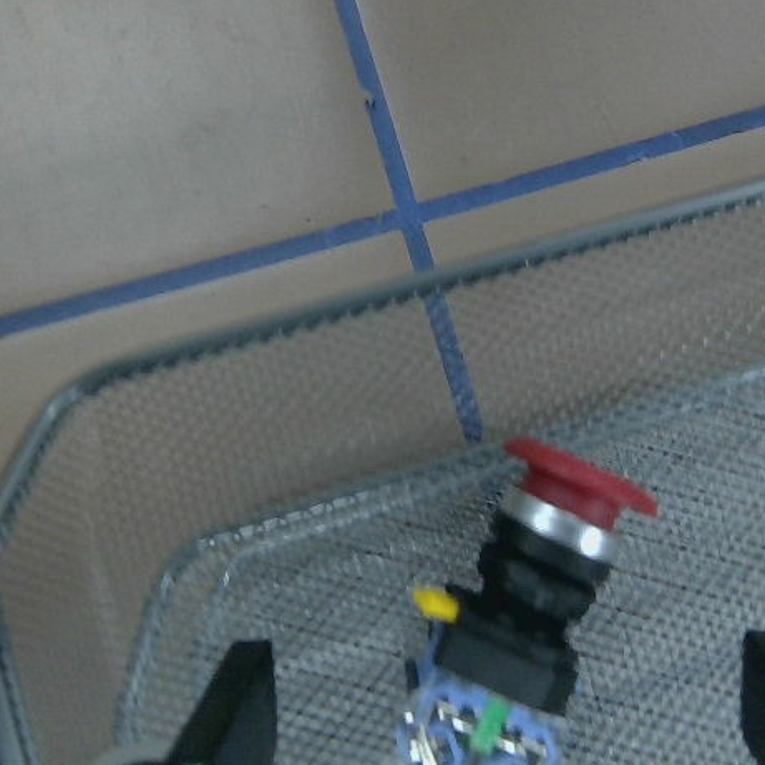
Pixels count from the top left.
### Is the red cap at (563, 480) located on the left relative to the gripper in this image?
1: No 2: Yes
1

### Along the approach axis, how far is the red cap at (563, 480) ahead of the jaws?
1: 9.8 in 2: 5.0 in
2

